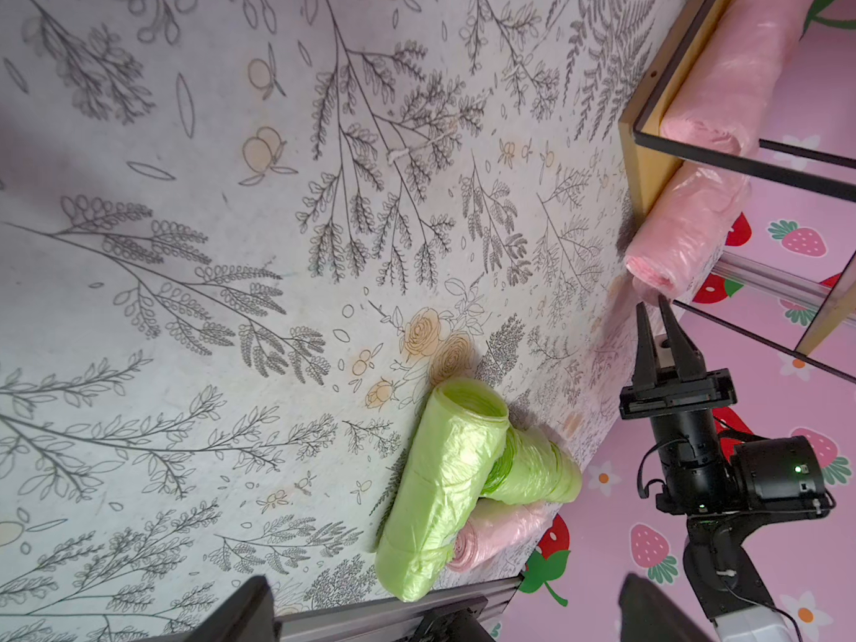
Input: The light green roll at 463,427 is the destination. Which way should the outermost pink roll at 674,249 be pushed: left or right?
Output: Left.
Input: Is the light green roll at 463,427 a place that the outermost pink roll at 674,249 reaches by moving closer to the camera or farther from the camera?
Output: Closer.
Input: With respect to the picture, does the outermost pink roll at 674,249 head down or up to reach the light green roll at 463,427?
Output: Down.
